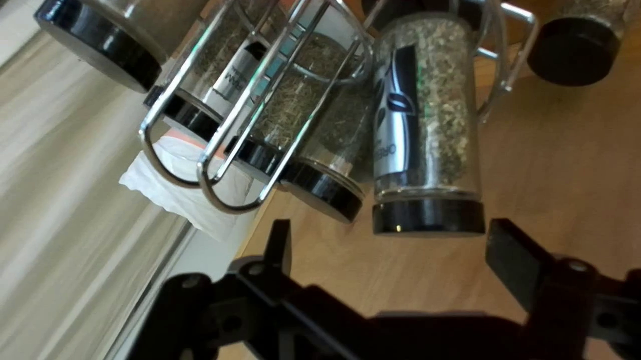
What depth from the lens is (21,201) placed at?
52.71 inches

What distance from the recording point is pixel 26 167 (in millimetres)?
1342

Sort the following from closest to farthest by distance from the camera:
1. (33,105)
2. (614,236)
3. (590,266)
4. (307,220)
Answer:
1. (590,266)
2. (614,236)
3. (307,220)
4. (33,105)

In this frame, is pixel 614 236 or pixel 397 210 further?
pixel 614 236

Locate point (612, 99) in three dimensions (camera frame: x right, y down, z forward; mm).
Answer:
(181, -52, 230)

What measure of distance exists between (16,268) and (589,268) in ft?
5.690

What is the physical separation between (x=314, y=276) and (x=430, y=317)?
0.315m

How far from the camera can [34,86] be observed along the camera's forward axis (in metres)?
1.343

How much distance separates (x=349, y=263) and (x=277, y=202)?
29.8 centimetres

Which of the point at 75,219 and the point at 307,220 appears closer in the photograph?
the point at 307,220

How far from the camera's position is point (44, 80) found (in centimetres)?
135.0

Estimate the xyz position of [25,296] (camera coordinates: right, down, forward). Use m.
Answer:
(-1.088, 0.417, 1.346)

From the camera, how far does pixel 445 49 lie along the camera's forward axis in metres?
0.156

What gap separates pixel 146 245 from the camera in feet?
4.778

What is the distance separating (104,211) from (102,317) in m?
0.409

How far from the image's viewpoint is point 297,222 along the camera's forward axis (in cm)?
51.1

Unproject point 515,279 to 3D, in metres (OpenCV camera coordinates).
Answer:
(0.072, 0.036, 0.137)

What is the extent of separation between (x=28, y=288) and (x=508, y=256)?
1.705 metres

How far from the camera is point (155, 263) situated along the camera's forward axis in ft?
4.817

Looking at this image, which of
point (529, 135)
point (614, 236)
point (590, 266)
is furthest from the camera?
point (529, 135)

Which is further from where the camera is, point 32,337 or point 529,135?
point 32,337

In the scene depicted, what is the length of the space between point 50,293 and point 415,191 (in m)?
1.663

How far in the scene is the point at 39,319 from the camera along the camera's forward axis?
1.359 meters
